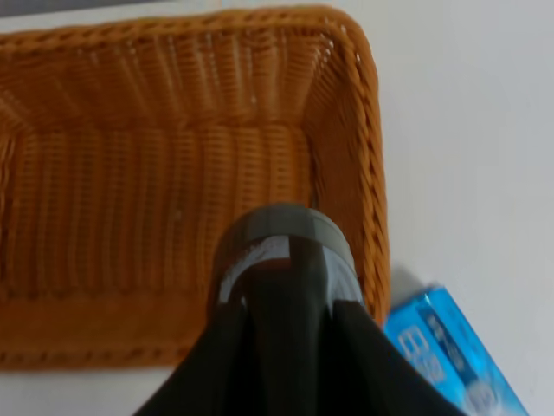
Which object has the greater depth, the spot at column 405, row 345 or the spot at column 447, row 136? spot at column 447, row 136
Where along the depth axis is the spot at column 18, row 351, counting from the camera in cm? Round it. 27
Report the depth value at the spot at column 204, row 123. Report lengths in cm. Round it. 37
Which is the far one, the spot at column 314, row 38 or the spot at column 244, row 184? spot at column 244, row 184
Quick one: depth of the spot at column 512, row 364 in cm? Round it. 33
How far is the spot at column 18, row 351 to the spot at column 204, row 123 in cm? Round it. 18
